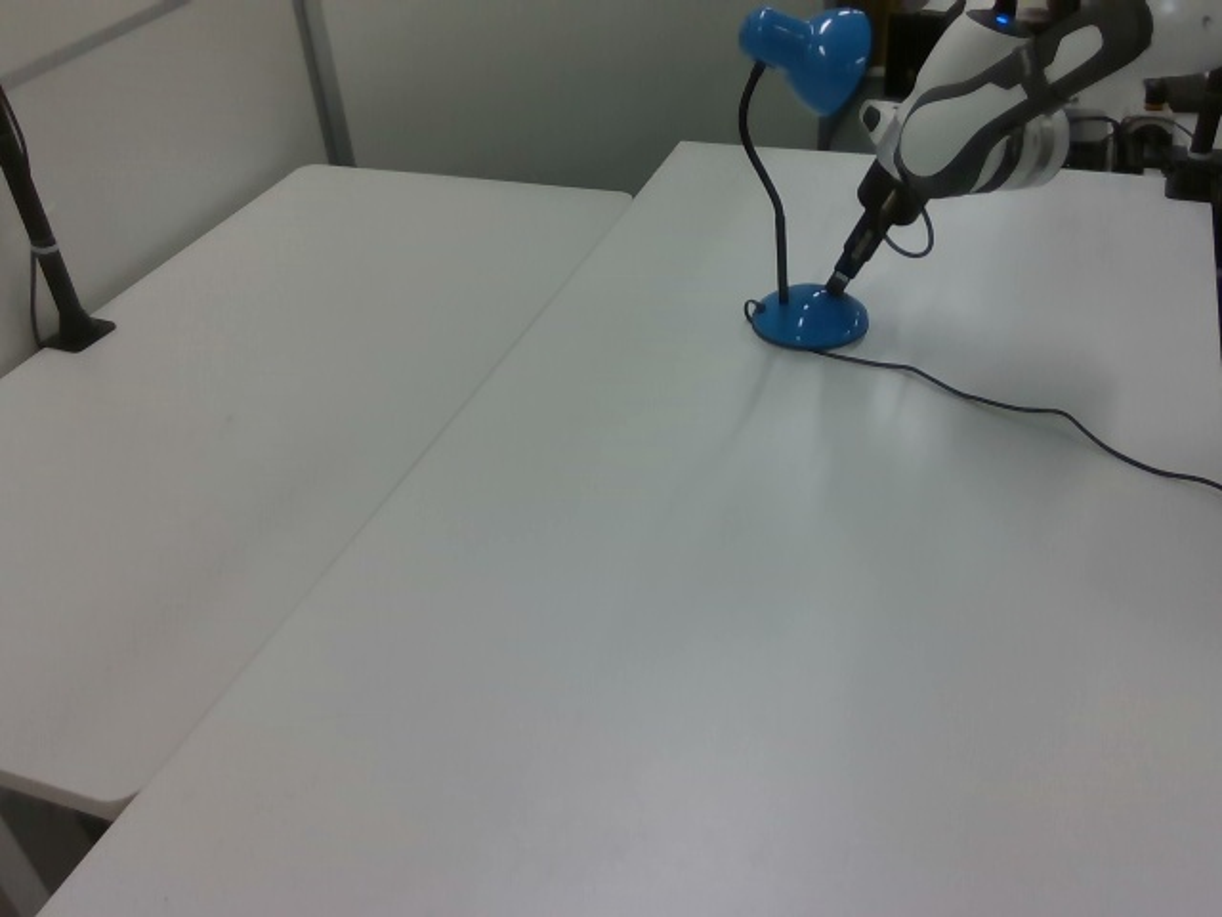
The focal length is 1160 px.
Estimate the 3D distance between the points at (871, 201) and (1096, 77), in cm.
32.4
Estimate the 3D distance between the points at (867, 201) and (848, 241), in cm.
6.5
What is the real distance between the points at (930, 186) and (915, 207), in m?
0.168
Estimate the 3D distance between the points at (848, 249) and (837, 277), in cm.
8.1
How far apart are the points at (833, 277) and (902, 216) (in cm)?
13.0
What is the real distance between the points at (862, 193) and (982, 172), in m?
0.212
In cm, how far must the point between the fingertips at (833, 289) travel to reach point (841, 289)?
1.4
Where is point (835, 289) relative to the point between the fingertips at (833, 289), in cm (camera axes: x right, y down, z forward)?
-0.1, 0.2, -1.7
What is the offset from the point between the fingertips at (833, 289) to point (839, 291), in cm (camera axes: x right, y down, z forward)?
0.3, 0.5, -1.8
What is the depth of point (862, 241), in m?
1.295
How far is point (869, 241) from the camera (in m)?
1.295
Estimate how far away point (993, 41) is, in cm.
112.1
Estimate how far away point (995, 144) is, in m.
1.055
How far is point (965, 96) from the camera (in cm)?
105.6
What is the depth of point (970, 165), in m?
1.068
